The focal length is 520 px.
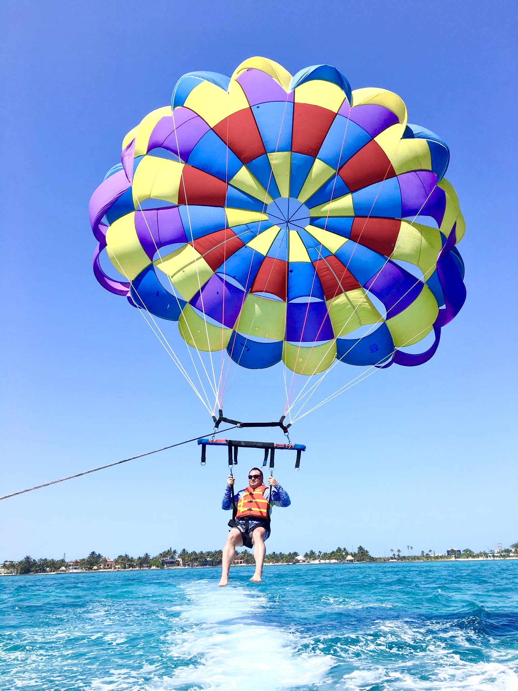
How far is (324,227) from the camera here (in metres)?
8.15

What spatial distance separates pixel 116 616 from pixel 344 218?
9.62m

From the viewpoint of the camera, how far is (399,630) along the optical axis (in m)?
8.37

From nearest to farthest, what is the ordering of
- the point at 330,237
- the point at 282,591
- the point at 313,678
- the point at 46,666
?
1. the point at 313,678
2. the point at 46,666
3. the point at 330,237
4. the point at 282,591

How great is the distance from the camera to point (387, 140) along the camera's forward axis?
7.36 metres

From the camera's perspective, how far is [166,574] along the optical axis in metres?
47.0

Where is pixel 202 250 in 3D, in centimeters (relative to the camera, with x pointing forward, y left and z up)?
(824, 90, 150)

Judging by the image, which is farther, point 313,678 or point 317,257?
point 317,257

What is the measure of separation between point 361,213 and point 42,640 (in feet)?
28.5

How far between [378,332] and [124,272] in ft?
13.7

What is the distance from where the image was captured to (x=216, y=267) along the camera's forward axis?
27.6 feet

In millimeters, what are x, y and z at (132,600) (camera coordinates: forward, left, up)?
(15484, 3772, -7558)

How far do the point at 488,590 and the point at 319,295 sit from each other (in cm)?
1419

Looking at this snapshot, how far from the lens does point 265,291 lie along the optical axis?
28.5ft

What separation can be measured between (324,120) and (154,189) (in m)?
2.61

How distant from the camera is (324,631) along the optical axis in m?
8.45

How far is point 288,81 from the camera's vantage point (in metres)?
7.54

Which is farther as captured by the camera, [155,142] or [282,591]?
[282,591]

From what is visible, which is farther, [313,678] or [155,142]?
[155,142]

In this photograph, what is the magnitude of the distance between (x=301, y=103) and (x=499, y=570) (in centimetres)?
4323

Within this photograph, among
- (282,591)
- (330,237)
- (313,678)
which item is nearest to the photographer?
(313,678)

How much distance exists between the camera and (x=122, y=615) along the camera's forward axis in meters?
11.5

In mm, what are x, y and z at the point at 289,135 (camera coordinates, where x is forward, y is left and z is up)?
(7457, -437, 3008)
